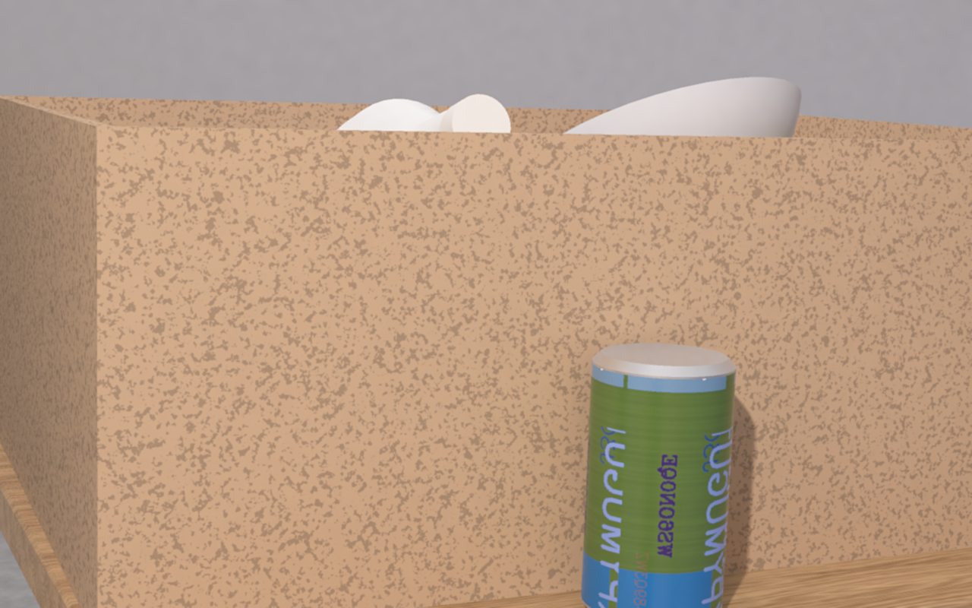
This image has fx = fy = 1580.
**Question:** Is the point at (167,309) nearer the camera than the point at (829,133) is?
**Answer:** Yes

**Question:** how far is it the can at (657,476) to the point at (187,213)
(Unit: cm)
**Answer:** Close to 23.5 cm.

**Question:** How do the point at (762,376) and the point at (420,25) compare, which is closer to the camera?
**Answer:** It's the point at (762,376).

**Question:** From the camera, how far is the can at (657,476) in cm?
**Answer:** Roughly 70.1 cm.

**Question:** Next: the point at (917,450) or the point at (187,213), which is closer to the camera?
**Answer:** The point at (187,213) is closer.

**Question:** Estimate the distance between the camera and the point at (305,45). (Unit: cm)
**Answer:** 355.3 cm.

